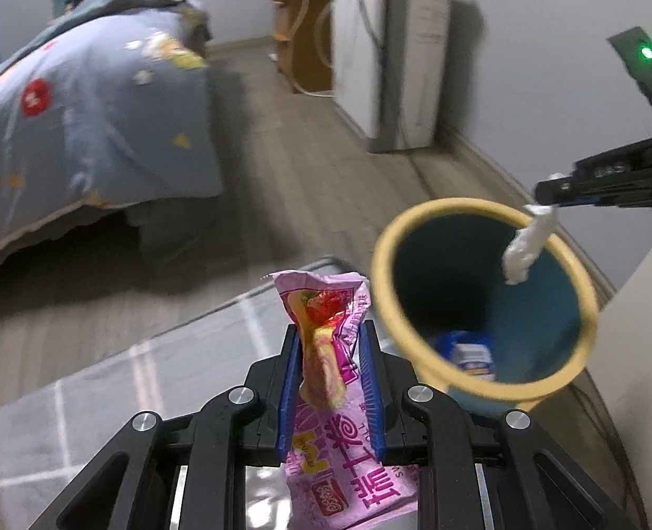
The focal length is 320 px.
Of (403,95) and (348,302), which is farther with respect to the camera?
(403,95)

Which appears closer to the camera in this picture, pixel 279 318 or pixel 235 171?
pixel 279 318

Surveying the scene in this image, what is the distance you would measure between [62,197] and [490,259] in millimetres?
767

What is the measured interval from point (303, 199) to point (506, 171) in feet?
1.85

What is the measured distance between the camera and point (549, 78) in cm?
50.9

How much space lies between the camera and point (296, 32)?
1131 mm

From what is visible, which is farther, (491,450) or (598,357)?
(598,357)

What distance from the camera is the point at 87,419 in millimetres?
233

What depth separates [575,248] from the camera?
0.58 metres

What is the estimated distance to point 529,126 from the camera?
628mm

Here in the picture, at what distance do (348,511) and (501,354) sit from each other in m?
0.46

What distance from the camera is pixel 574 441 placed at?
37.7 centimetres

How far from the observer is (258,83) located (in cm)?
151.2

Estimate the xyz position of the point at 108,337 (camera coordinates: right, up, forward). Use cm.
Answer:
(-45.0, -15.3, 54.8)

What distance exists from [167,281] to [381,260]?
51.9 centimetres

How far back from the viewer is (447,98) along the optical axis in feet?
2.98

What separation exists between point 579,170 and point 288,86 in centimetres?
160.3

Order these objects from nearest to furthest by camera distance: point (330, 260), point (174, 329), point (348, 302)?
point (348, 302), point (174, 329), point (330, 260)

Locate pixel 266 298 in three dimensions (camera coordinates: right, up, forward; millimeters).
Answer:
(-61, -35, 328)

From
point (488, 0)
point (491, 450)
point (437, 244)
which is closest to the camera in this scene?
point (491, 450)

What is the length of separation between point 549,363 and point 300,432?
358mm

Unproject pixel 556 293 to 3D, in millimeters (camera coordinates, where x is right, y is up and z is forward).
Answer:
(289, -38, 331)

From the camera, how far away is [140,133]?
1.486ft
